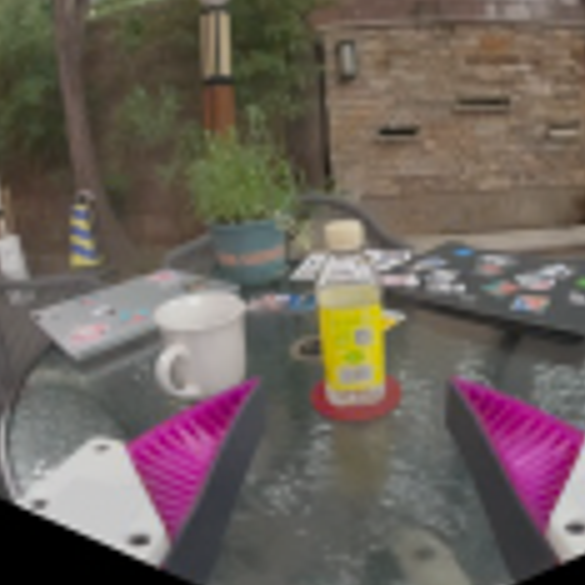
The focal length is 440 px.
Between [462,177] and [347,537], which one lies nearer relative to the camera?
[347,537]

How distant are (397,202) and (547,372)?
9.505ft

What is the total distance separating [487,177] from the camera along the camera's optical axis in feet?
9.72

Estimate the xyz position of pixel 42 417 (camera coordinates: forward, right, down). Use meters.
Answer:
(0.394, -0.270, 0.145)

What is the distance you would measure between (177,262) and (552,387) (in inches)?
30.18

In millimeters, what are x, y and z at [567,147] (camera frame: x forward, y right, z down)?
(2758, 2118, -1063)

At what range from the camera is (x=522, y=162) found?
2871 millimetres

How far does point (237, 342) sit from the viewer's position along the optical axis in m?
0.44

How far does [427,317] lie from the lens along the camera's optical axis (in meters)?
0.57

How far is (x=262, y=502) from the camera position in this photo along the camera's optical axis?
0.976 feet

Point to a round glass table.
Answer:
(347, 507)

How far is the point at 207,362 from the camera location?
415mm

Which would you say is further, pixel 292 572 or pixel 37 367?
pixel 37 367

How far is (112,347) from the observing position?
1.807 ft

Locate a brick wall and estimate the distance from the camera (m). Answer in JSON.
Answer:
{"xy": [472, 97], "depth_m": 2.760}

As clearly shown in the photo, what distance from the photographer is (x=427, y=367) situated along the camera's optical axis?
455mm

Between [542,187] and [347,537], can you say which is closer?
[347,537]

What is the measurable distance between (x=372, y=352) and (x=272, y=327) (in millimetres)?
235

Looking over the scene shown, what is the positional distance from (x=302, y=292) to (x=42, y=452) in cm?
48.3

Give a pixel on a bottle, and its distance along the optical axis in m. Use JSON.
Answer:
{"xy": [357, 327], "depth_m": 0.369}

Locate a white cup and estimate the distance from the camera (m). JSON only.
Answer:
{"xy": [202, 342], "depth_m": 0.404}
